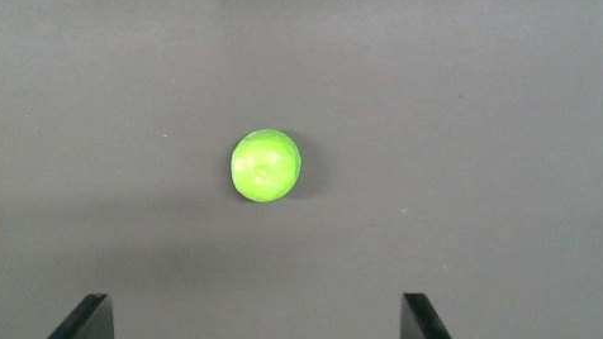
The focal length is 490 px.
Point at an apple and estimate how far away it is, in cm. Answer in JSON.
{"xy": [266, 167], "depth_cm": 49.9}
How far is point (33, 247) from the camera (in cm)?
60.3
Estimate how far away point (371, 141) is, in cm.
56.8
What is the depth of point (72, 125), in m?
0.576
